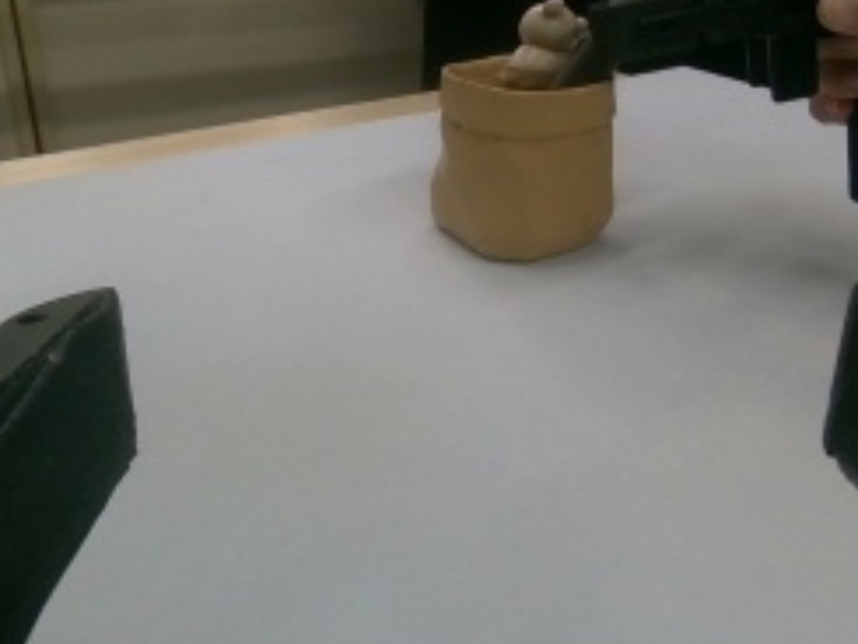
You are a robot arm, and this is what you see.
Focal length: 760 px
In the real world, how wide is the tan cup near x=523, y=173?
I'd put it at 7.5 cm.
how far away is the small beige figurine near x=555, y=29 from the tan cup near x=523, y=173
Just about 7.4 cm.
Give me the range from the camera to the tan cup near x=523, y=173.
31.7 cm, roughly.
